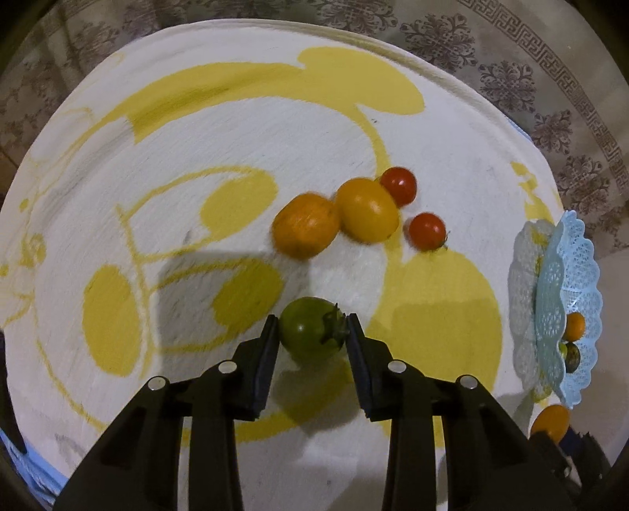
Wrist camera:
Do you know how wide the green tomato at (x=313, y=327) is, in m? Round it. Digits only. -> 0.03
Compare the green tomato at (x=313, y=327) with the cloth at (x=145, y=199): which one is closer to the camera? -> green tomato
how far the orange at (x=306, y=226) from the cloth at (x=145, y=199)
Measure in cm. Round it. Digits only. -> 12
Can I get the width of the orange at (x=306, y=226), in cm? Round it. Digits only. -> 4
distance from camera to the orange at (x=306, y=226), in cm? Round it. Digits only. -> 12
